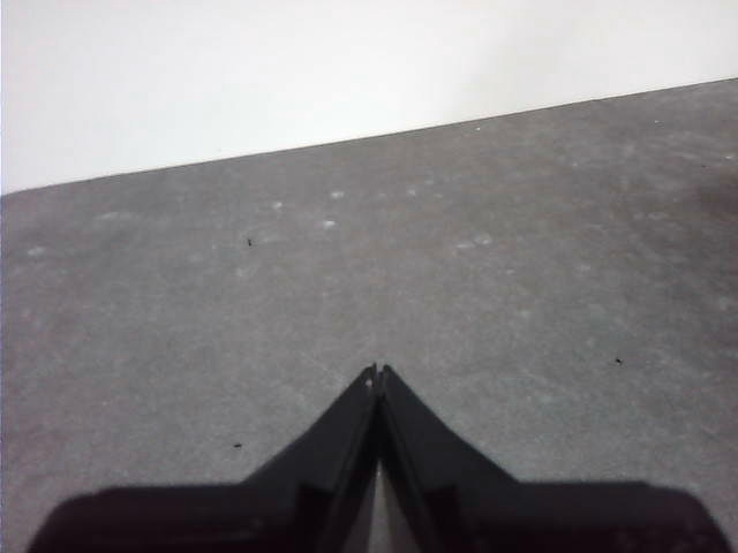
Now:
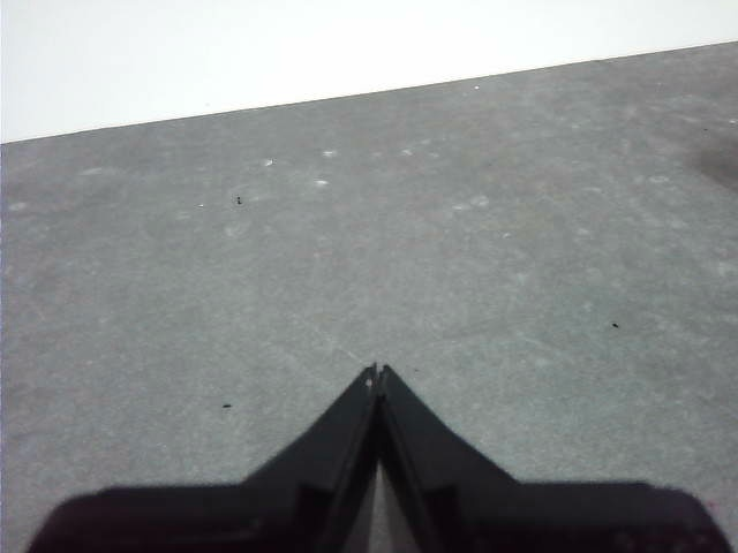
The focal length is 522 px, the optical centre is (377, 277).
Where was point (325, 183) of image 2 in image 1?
[333, 224]
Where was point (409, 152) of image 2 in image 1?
[414, 192]
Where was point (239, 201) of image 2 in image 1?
[249, 242]
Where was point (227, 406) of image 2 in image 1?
[238, 445]
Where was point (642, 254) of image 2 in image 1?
[644, 289]
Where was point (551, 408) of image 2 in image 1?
[557, 445]
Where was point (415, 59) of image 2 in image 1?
[419, 103]
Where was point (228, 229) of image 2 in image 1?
[239, 270]
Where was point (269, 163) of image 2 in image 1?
[278, 205]
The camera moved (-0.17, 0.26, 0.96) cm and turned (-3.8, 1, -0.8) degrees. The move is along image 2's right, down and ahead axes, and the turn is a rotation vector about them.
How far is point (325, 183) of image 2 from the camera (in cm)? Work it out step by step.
Match in image 1: (333, 224)
Lens distortion: small
Corrected for the turn = (333, 224) rotated by (3.8, -1, 0.8) degrees = (324, 188)
Disparity in y = 188 - 183 = 5 px, too small to triangulate
Depth by eye ~ 49.8 cm
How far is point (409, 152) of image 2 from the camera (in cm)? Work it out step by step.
Match in image 1: (414, 192)
Lens distortion: small
Corrected for the turn = (414, 192) rotated by (3.8, -1, 0.8) degrees = (407, 157)
Disparity in y = 157 - 152 = 5 px, too small to triangulate
Depth by eye ~ 54.4 cm
